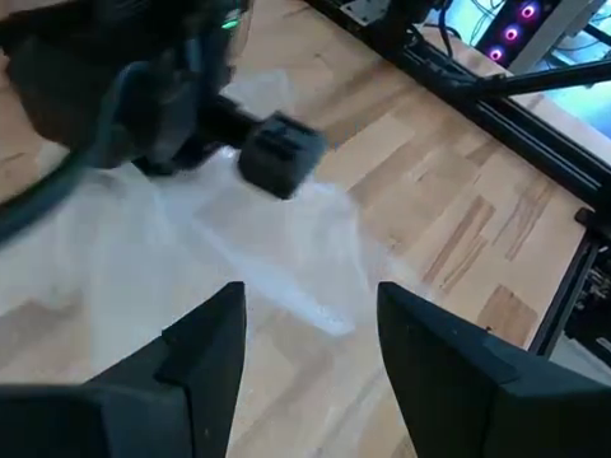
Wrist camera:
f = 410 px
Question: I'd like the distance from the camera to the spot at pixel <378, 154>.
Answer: Approx. 49.0 centimeters

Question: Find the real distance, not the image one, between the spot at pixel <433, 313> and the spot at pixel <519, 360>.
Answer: Approx. 2.1 centimeters

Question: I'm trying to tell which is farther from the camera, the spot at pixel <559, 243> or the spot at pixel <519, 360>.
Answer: The spot at pixel <559, 243>

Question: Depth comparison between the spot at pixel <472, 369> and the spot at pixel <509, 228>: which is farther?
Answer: The spot at pixel <509, 228>

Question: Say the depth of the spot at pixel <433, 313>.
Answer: Approx. 8.7 centimeters

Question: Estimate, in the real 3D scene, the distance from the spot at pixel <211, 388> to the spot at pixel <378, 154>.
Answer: Approx. 44.8 centimeters

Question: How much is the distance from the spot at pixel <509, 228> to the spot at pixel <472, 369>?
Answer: Approx. 46.3 centimeters

